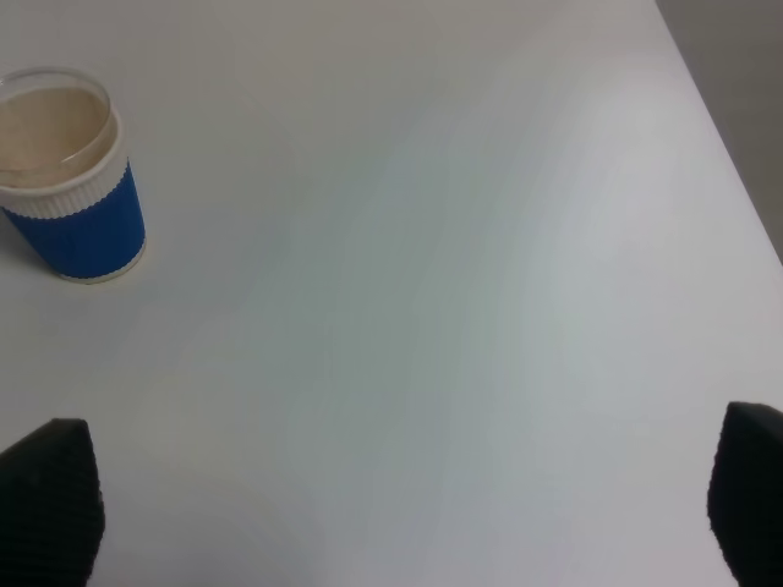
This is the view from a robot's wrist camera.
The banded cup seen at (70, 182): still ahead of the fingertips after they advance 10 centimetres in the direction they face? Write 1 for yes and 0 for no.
1

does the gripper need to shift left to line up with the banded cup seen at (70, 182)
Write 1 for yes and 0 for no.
1

